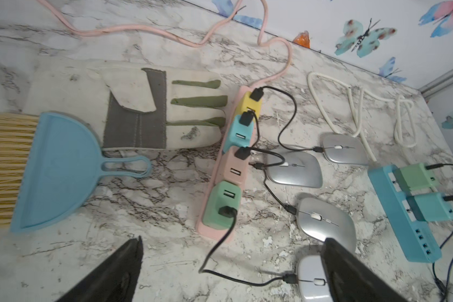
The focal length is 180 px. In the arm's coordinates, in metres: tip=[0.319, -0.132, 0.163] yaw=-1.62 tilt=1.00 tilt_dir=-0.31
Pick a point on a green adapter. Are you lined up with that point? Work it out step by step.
Green adapter: pixel (223, 201)
Going straight down, the gripper lands at: (183, 244)
Offset right in the image ≈ 0.025 m
Offset up in the image ≈ 0.036 m
Image right, in the arm's axes = (cos(yaw), sin(yaw)) = (cos(-1.62), sin(-1.62)) = (-0.049, -0.999)
Image up, in the arm's axes = (-sin(yaw), cos(yaw)) = (0.999, -0.049)
Move = offset right × image right + offset up × image up = 0.025 × (-0.049, -0.999) + 0.036 × (0.999, -0.049) = (0.035, -0.027) m
New position = tip + move = (0.319, -0.132) + (0.035, -0.027) = (0.354, -0.159) m
Length of the move = √(0.035² + (-0.027)²) = 0.044 m
Lined up (within 0.02 m)? 0.044 ≥ 0.02, so no
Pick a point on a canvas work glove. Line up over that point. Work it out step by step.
Canvas work glove: pixel (162, 108)
Going straight down, the gripper lands at: (183, 244)
Offset right in the image ≈ -0.049 m
Offset up in the image ≈ 0.171 m
Image right, in the arm's axes = (cos(yaw), sin(yaw)) = (cos(-1.62), sin(-1.62)) = (-0.049, -0.999)
Image up, in the arm's axes = (-sin(yaw), cos(yaw)) = (0.999, -0.049)
Move = offset right × image right + offset up × image up = -0.049 × (-0.049, -0.999) + 0.171 × (0.999, -0.049) = (0.173, 0.041) m
New position = tip + move = (0.319, -0.132) + (0.173, 0.041) = (0.492, -0.091) m
Length of the move = √(0.173² + 0.041²) = 0.178 m
Lined up before moving (within 0.02 m)? 0.178 ≥ 0.02, so no
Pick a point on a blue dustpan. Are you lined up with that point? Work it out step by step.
Blue dustpan: pixel (57, 173)
Going straight down, the gripper lands at: (183, 244)
Offset right in the image ≈ -0.143 m
Offset up in the image ≈ 0.066 m
Image right, in the arm's axes = (cos(yaw), sin(yaw)) = (cos(-1.62), sin(-1.62)) = (-0.049, -0.999)
Image up, in the arm's axes = (-sin(yaw), cos(yaw)) = (0.999, -0.049)
Move = offset right × image right + offset up × image up = -0.143 × (-0.049, -0.999) + 0.066 × (0.999, -0.049) = (0.073, 0.140) m
New position = tip + move = (0.319, -0.132) + (0.073, 0.140) = (0.392, 0.008) m
Length of the move = √(0.073² + 0.140²) = 0.158 m
Lined up (within 0.02 m)? 0.158 ≥ 0.02, so no
